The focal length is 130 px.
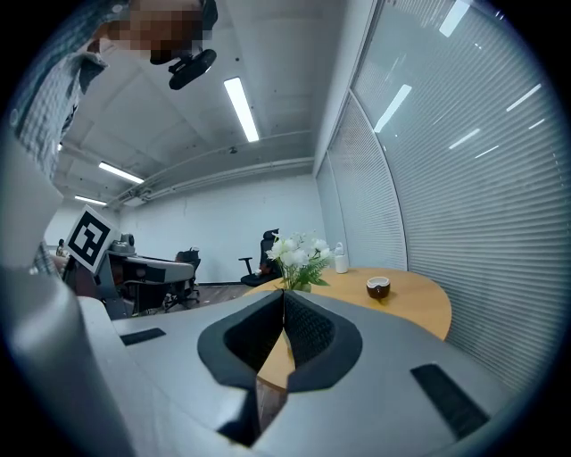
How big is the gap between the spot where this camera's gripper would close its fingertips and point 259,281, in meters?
1.719

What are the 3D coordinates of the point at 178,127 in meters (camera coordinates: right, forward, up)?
(-2.369, 2.122, 2.192)

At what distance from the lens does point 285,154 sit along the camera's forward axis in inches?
123.41

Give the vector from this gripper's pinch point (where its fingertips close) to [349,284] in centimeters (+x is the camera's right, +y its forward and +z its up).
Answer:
(36.0, 56.6, -27.1)

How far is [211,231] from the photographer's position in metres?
3.200

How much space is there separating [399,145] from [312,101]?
2.199m

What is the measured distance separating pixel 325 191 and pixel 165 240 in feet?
15.053

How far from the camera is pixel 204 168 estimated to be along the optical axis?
3.311 m

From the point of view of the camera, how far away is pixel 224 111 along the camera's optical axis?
82.59 inches

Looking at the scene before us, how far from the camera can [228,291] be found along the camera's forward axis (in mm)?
2648

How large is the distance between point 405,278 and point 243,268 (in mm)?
3068

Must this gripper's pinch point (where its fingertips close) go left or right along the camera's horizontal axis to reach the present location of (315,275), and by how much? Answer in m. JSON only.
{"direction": "right", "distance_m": 0.080}

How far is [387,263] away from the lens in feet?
3.104

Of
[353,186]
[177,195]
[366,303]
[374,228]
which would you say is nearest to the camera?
[366,303]

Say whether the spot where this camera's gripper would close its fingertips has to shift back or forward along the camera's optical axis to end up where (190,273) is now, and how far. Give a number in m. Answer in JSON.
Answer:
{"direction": "forward", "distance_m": 0.066}

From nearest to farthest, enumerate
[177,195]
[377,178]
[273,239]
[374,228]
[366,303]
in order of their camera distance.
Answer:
1. [366,303]
2. [377,178]
3. [374,228]
4. [273,239]
5. [177,195]

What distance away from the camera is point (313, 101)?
6.231ft

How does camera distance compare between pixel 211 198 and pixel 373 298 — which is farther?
pixel 211 198

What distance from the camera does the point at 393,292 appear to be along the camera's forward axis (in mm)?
458

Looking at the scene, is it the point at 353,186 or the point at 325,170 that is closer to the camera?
the point at 353,186

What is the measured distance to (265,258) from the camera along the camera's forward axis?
7.020ft

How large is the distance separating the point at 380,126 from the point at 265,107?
94.17 inches

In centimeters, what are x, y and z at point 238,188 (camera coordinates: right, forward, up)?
(-120.2, 329.1, 94.9)

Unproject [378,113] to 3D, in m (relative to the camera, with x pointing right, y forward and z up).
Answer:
(0.702, 0.718, 0.845)

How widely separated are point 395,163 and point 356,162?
557 millimetres

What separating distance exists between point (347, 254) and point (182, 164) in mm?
4448

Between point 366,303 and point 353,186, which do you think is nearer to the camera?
point 366,303
